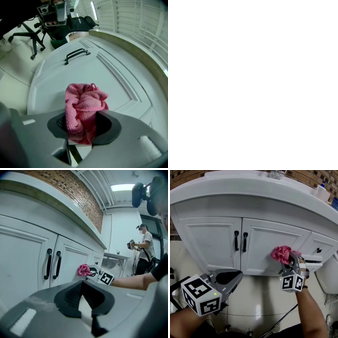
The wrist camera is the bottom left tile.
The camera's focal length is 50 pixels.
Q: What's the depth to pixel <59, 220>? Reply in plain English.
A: Looks like 6.3 inches.
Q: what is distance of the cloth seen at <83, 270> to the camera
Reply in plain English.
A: Around 11.5 inches.
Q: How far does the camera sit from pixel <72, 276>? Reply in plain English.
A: Somewhere near 10.7 inches.
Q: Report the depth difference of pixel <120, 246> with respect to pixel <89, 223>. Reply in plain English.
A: Pixel <120, 246> is 40.4 inches farther back.
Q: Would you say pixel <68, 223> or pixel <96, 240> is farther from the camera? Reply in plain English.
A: Pixel <96, 240>, by depth.
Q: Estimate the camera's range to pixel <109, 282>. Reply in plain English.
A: About 8.4 inches from the camera.
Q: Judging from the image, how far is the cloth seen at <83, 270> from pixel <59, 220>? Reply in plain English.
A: Roughly 11.3 inches in a straight line.
